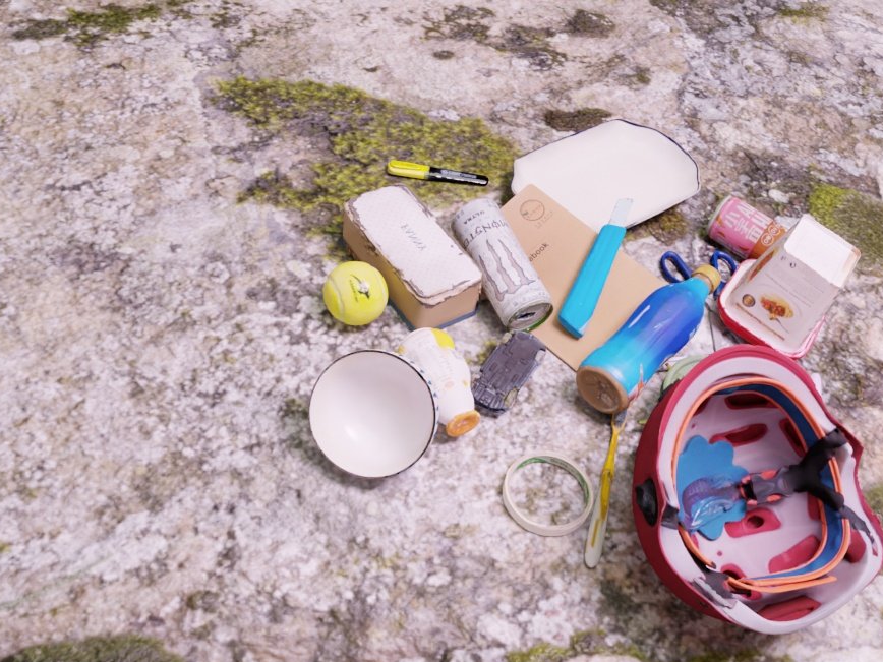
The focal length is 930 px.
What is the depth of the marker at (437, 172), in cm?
112.9
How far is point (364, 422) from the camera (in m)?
0.823
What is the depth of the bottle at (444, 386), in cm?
90.2
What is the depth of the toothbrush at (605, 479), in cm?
89.7
